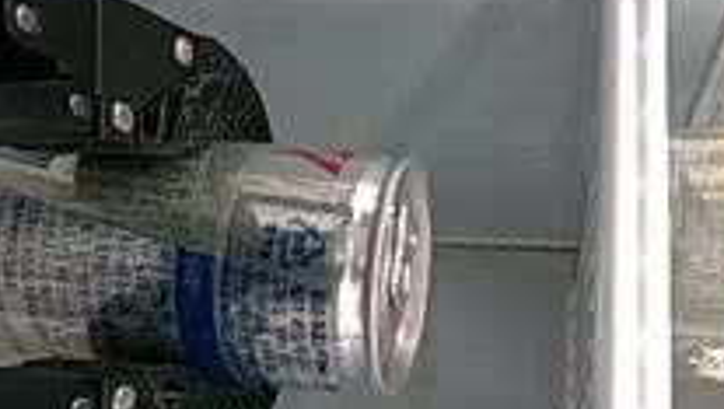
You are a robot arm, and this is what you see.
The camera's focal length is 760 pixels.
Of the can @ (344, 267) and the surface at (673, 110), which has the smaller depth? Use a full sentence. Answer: The nearer to the camera, of the can @ (344, 267) and the surface at (673, 110), is the can @ (344, 267).
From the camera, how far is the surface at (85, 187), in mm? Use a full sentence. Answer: Looking through the camera, the surface at (85, 187) is about 163mm away.
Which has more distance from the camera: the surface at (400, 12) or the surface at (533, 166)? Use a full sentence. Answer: Of the pair the surface at (533, 166) and the surface at (400, 12), the one farther out is the surface at (533, 166).
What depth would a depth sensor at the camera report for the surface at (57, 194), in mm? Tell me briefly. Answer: The depth of the surface at (57, 194) is 164mm.
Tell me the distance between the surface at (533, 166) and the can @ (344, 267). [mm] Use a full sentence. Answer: The surface at (533, 166) and the can @ (344, 267) sit about 250mm from each other.
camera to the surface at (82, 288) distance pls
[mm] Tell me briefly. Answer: The surface at (82, 288) sits 160mm from the camera.
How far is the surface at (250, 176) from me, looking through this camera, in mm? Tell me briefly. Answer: The surface at (250, 176) appears at a camera distance of 155mm.
